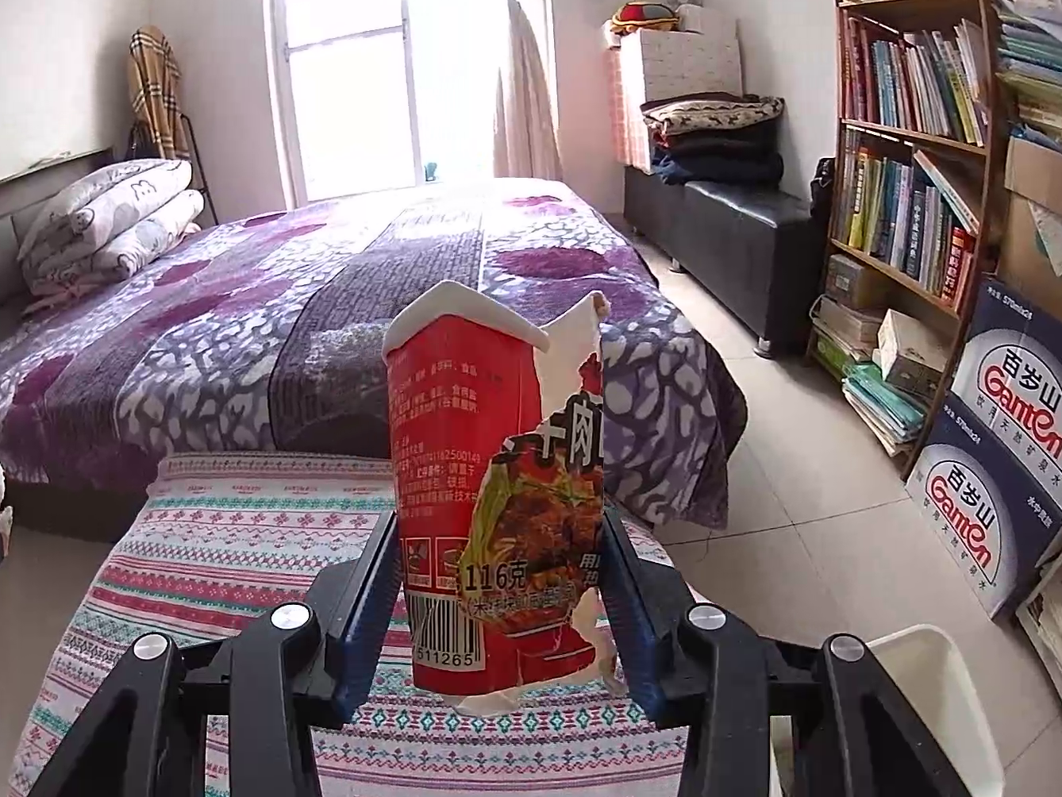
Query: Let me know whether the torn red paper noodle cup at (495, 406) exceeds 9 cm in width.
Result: no
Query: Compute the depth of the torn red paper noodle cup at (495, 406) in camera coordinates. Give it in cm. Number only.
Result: 10.1
